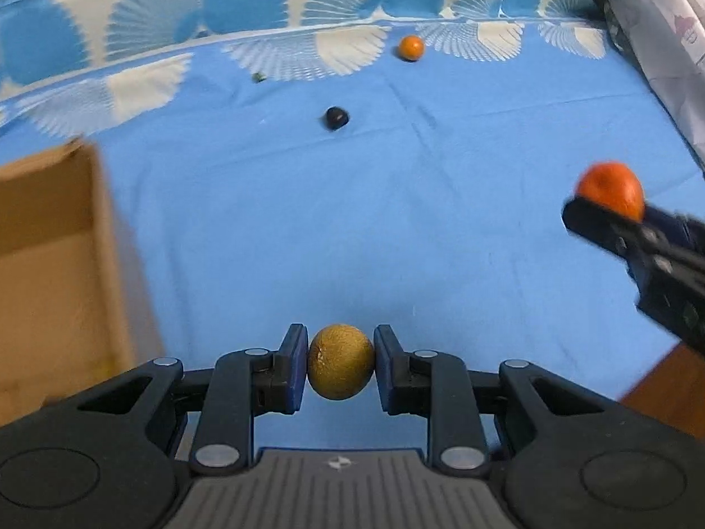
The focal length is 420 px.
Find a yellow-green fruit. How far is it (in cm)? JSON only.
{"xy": [340, 358], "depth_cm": 12.9}
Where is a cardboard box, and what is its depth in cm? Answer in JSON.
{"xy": [27, 297], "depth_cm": 28.8}
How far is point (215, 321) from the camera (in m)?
0.338
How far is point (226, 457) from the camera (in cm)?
5.9
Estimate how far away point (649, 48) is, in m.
0.672
